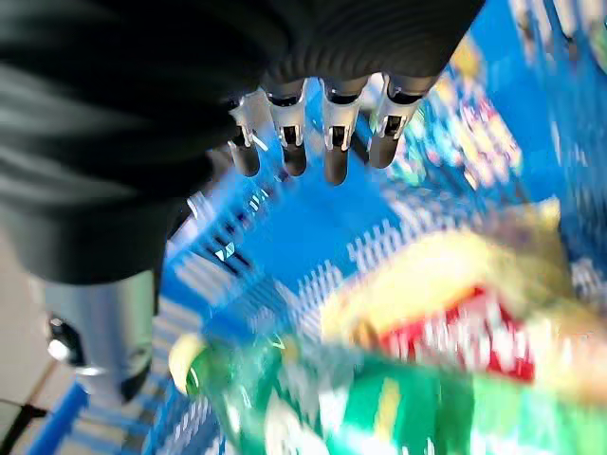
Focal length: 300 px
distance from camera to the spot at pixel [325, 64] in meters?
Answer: 0.070 m
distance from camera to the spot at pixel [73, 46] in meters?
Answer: 0.041 m
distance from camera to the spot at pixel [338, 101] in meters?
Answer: 0.134 m
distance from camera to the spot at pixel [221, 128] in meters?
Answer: 0.062 m
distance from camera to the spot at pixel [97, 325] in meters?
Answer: 0.073 m
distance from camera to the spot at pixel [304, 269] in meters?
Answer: 0.381 m
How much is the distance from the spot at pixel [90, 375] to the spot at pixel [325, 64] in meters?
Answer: 0.100 m
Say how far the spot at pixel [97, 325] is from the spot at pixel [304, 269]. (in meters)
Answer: 0.316 m
